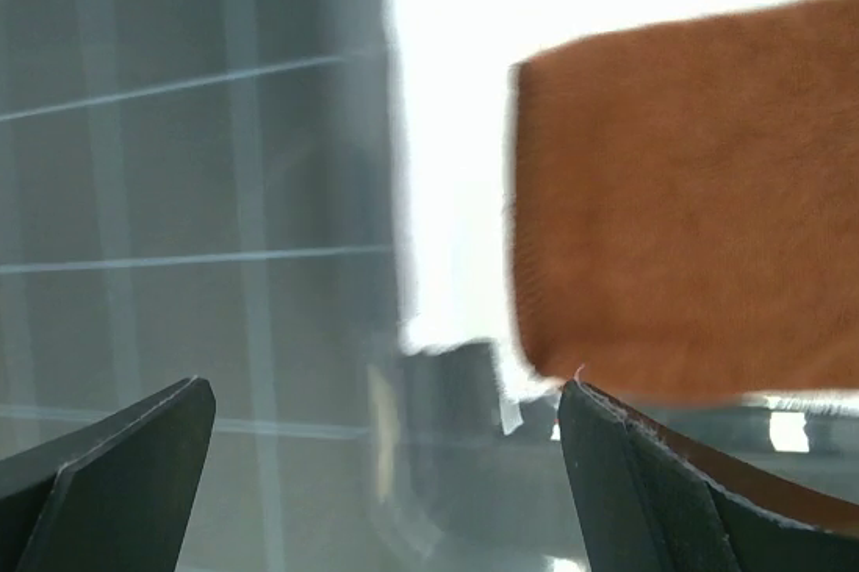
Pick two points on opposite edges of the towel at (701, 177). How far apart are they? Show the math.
Actual size ≈ 15.5 cm
Edges: (701, 19), (701, 402)
Size in pixels = 402 - 19 = 383 px
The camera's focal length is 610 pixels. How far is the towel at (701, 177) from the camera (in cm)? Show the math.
Distance = focal length × actual size / size in pixels = 610 × 15.5 / 383 = 24.7 cm
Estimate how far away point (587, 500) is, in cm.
13.0
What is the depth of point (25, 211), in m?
0.456
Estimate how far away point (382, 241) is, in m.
0.356
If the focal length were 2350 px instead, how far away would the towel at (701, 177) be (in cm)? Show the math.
Distance = focal length × actual size / size in pixels = 2350 × 15.5 / 383 = 95.1 cm
